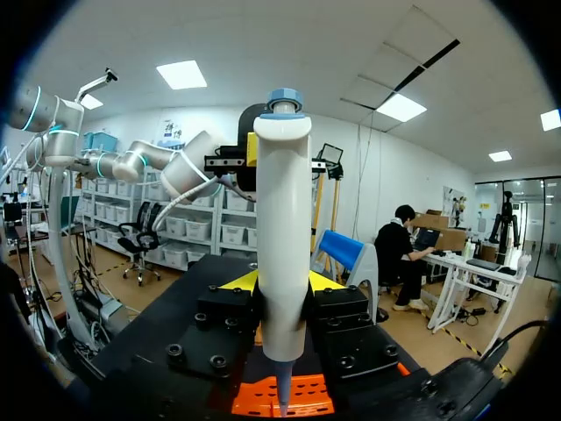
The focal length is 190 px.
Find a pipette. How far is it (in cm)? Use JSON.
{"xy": [284, 245], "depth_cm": 7.1}
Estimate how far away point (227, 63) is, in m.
1.61
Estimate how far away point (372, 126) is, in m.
2.83
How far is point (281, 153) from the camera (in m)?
0.07
